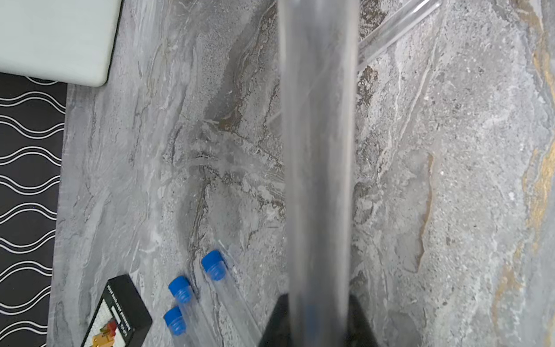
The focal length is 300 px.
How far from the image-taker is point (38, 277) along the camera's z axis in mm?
547

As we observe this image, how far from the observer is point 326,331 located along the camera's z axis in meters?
0.076

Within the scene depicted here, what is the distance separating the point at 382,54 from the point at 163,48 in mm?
268

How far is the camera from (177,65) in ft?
1.099

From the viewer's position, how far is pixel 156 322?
1.129ft

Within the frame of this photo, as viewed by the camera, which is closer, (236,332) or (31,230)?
(236,332)

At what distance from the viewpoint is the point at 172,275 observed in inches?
12.95

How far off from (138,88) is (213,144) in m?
0.160

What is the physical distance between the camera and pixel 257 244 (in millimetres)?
258

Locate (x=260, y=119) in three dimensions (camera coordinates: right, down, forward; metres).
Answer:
(-0.013, -0.045, 0.256)

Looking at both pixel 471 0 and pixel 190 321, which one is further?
pixel 190 321

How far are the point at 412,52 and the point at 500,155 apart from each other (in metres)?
0.079

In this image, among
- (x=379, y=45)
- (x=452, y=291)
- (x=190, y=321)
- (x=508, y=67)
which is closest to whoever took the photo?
(x=508, y=67)

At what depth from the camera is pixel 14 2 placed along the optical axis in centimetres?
33.9

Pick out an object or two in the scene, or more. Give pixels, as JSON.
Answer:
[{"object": "clear test tube", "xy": [318, 151]}]

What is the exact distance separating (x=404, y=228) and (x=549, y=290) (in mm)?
75

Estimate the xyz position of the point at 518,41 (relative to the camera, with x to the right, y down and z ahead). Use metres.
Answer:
(0.131, -0.067, 0.138)

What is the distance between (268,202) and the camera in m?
0.250
